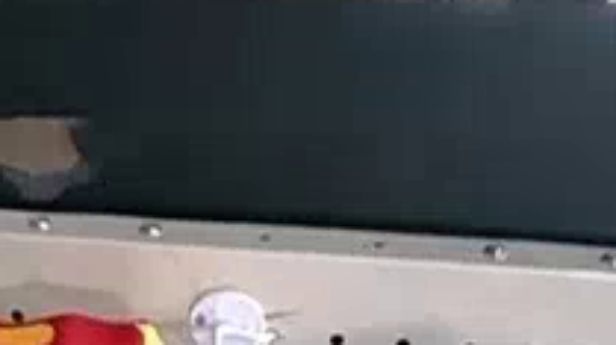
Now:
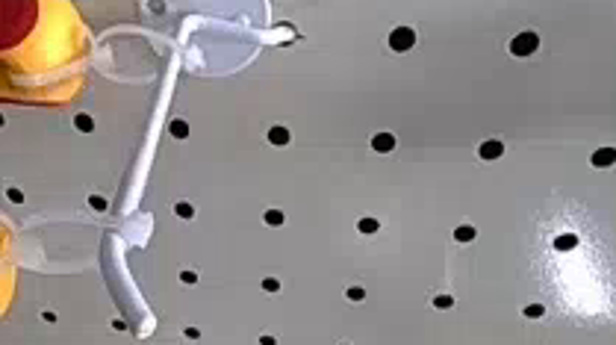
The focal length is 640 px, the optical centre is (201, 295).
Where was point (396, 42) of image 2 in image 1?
[334, 341]
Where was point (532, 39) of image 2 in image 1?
[406, 342]
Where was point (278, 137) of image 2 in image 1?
out of view
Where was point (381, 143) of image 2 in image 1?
out of view
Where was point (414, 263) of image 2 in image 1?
out of view
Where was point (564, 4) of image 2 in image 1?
[420, 327]
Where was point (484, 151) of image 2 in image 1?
out of view
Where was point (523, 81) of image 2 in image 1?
out of view
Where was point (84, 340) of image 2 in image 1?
out of view
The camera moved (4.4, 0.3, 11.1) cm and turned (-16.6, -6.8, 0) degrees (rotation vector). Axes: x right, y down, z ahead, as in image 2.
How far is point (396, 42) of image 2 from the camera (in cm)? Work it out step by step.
Same point in image 1: (334, 341)
Lens distortion: small
Corrected for the turn = (334, 341) rotated by (16.6, 6.8, 0) degrees = (420, 151)
Shift in y = 151 − 42 = 109 px
Pixels from centre = 151 − 295 = -144 px
Depth = (focal length × move down − pixels from centre × move ahead) / shift = (640 × 0.3 − (-144) × 11.1) / 109 = (192 − (-1598.4)) / 109 = 1790.4 / 109 = 16.4 cm
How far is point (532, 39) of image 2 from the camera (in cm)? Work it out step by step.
Same point in image 1: (406, 342)
Lens distortion: small
Corrected for the turn = (406, 342) rotated by (16.6, 6.8, 0) degrees = (500, 152)
Shift in y = 152 − 39 = 113 px
Pixels from centre = 152 − 295 = -143 px
Depth = (focal length × move down − pixels from centre × move ahead) / shift = (640 × 0.3 − (-143) × 11.1) / 113 = (192 − (-1587.3)) / 113 = 1779.3 / 113 = 15.7 cm
